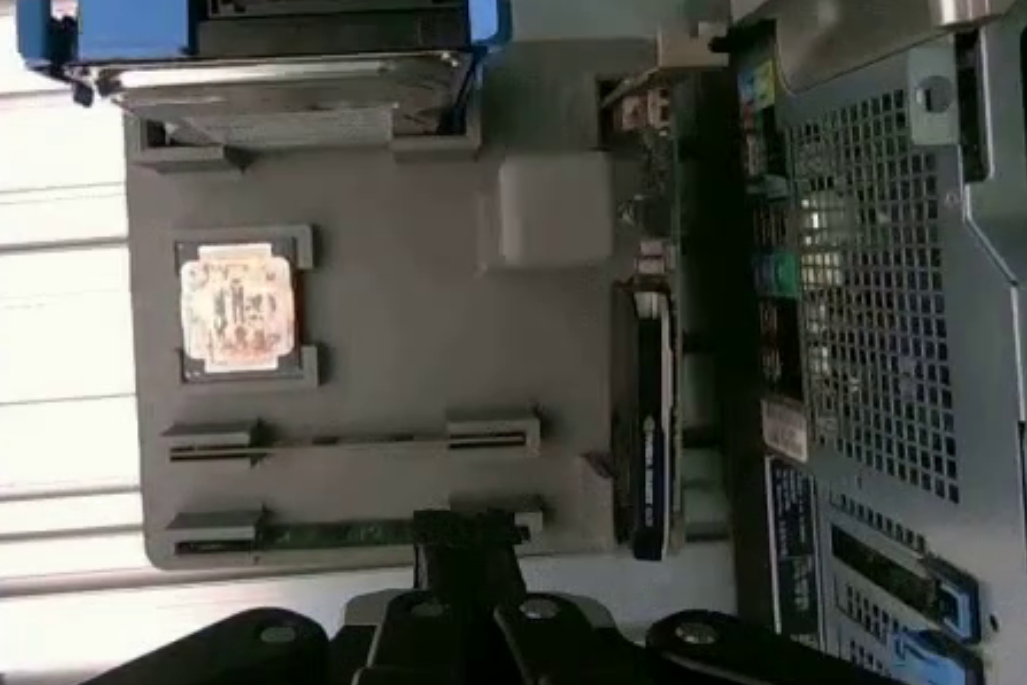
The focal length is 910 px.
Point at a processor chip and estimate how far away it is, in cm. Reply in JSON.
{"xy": [237, 288], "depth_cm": 34.6}
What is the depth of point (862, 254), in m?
0.271
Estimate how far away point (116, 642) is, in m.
0.369
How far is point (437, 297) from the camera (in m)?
0.361
